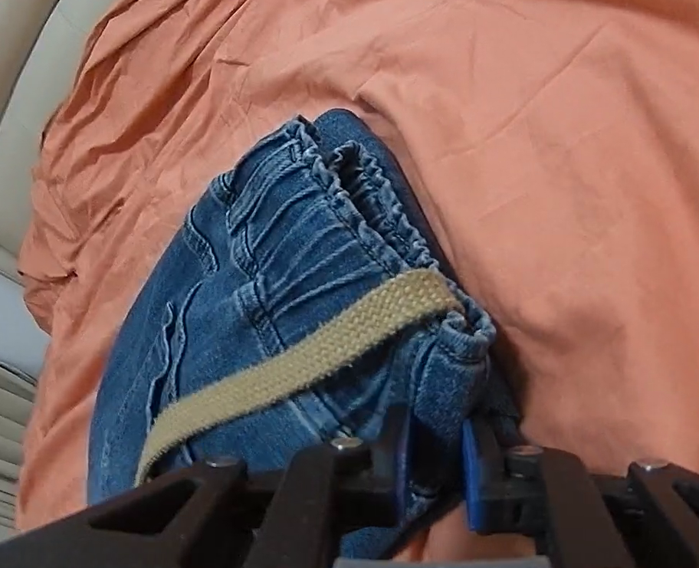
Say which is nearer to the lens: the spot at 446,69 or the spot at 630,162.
The spot at 630,162 is closer to the camera.
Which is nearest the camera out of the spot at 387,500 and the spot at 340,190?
The closer one is the spot at 387,500.
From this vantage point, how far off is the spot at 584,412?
I'd say 0.125 m.
